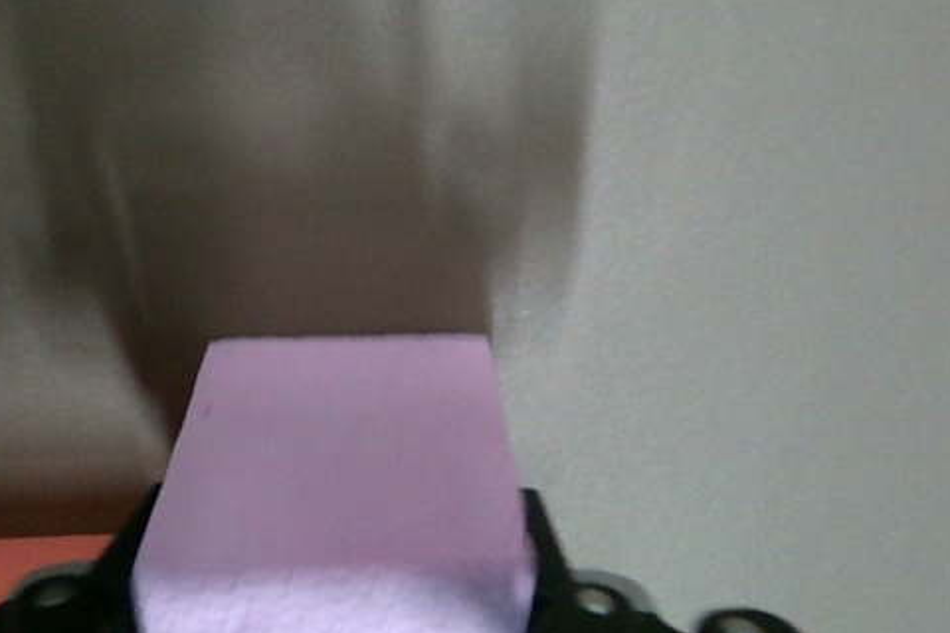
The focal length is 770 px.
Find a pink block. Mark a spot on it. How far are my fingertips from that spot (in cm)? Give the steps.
Where the fingertips would meet: at (346, 545), depth ≈ 16.4 cm
Pink block: at (339, 535), depth ≈ 11.8 cm
Forward = object depth − fingertip depth = 11.8 − 16.4 = -4.6 cm
Right of the fingertips ≈ 0.2 cm
Down from the fingertips ≈ -1.9 cm
Total distance = √(forward² + right² + down²) = √((-4.6)² + 0.2² + (-1.9)²) = 5.0 cm
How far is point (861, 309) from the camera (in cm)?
17.1
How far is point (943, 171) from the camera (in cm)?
15.6
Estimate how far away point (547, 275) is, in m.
0.162
